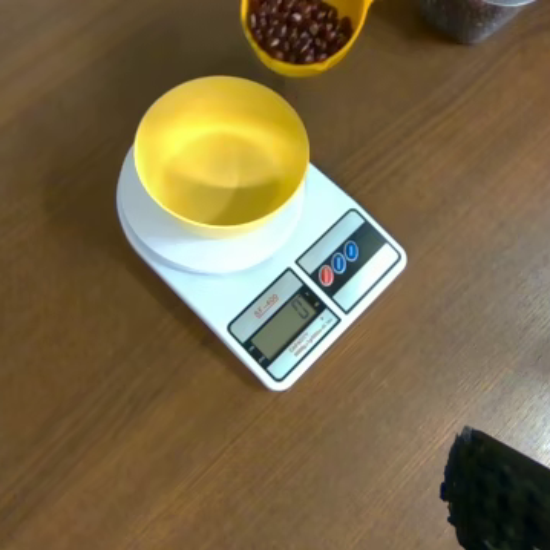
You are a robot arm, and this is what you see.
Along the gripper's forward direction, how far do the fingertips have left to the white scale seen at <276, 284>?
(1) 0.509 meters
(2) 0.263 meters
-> 2
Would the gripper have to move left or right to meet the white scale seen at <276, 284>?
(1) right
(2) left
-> 1
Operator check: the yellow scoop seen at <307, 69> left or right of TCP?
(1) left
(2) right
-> 2
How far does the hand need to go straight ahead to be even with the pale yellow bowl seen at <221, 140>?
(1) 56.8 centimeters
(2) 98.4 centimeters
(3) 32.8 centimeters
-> 3
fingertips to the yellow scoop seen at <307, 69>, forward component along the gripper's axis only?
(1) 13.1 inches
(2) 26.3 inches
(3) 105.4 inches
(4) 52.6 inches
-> 1
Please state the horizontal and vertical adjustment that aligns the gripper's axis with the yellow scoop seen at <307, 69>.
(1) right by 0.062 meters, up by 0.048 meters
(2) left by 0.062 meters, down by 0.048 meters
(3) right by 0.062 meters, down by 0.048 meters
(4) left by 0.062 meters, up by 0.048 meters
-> 1
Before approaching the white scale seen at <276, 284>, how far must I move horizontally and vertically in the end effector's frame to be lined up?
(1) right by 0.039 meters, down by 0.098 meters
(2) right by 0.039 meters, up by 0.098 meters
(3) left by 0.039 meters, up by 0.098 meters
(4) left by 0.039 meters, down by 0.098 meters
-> 1
